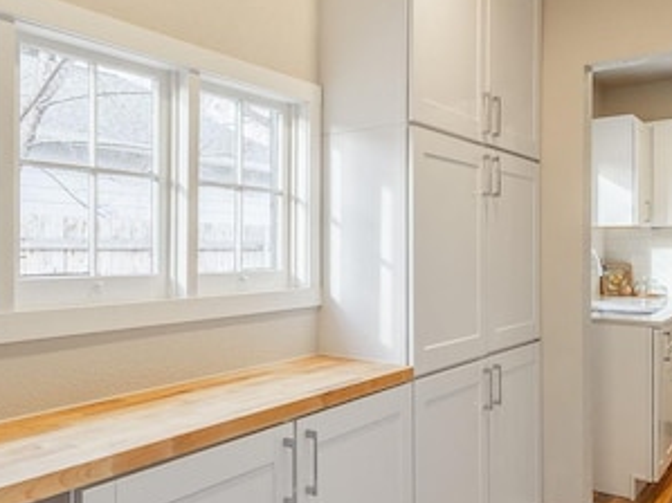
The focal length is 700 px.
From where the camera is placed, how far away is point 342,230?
7.71 ft

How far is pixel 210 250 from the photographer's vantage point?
2026mm

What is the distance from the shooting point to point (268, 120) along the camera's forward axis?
227 cm

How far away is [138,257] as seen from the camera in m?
1.79

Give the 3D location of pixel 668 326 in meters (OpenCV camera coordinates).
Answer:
(1.68, 0.39, 4.07)

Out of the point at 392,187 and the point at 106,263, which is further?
the point at 392,187

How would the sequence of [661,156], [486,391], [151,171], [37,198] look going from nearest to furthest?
1. [37,198]
2. [151,171]
3. [486,391]
4. [661,156]

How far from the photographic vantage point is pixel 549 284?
3.22 m

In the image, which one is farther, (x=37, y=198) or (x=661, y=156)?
(x=661, y=156)

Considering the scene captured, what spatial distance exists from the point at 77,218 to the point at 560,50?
2359mm

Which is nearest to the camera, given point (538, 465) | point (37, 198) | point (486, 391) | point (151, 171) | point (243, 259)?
point (37, 198)

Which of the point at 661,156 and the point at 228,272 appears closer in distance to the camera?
the point at 228,272

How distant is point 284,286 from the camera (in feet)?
7.51

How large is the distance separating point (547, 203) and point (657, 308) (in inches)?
72.3

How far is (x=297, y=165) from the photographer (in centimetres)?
234

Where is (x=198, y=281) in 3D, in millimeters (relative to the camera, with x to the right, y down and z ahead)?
(-393, 86, 1946)

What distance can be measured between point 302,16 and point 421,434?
138cm

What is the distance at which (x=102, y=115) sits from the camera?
5.53 feet

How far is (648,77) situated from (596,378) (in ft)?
8.77

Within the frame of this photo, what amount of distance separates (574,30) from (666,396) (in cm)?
200

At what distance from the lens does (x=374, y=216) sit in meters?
2.28

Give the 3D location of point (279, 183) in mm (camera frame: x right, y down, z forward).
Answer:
(-194, -224, 2297)

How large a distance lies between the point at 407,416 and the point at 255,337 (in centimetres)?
50
